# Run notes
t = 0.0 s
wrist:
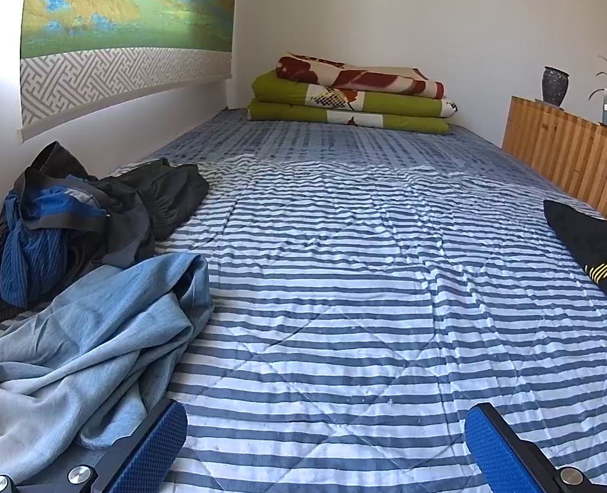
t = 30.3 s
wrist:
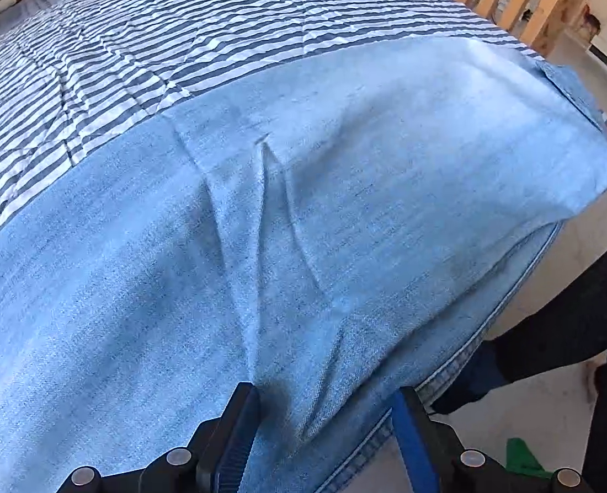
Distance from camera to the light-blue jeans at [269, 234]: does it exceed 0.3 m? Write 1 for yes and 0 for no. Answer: 0
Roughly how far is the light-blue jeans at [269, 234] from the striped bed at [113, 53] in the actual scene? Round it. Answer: 0.33 m.
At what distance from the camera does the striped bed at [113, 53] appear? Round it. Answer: 0.30 m.
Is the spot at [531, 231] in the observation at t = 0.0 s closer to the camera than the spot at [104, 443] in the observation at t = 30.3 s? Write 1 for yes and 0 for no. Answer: 0
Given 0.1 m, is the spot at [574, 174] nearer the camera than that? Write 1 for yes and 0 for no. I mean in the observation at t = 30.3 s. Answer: 0
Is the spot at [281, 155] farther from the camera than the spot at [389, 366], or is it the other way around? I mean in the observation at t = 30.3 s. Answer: The spot at [281, 155].
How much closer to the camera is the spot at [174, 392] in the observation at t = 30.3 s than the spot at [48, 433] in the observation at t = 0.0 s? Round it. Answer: 0.06 m.
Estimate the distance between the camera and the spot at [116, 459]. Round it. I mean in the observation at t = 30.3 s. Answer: 0.11 m.
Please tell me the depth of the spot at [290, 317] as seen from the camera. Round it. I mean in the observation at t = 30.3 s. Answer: 0.14 m.
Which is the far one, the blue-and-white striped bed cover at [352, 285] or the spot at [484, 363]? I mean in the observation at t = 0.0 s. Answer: The blue-and-white striped bed cover at [352, 285].
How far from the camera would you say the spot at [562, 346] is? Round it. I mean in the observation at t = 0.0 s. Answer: 0.28 m.
